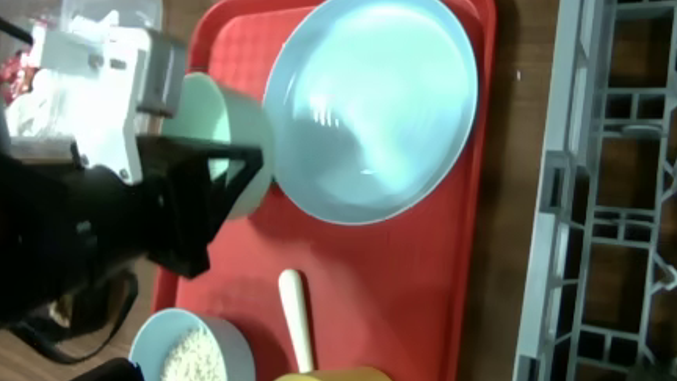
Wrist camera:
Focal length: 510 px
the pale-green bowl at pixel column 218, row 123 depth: 0.36 m
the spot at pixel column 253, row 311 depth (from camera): 0.44 m
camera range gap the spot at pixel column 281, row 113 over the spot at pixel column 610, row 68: 0.13 m
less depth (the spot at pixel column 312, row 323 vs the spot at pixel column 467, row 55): the spot at pixel column 467, row 55
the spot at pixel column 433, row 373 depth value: 0.34 m
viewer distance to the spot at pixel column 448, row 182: 0.35 m
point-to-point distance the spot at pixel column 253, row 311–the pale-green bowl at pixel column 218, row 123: 0.17 m
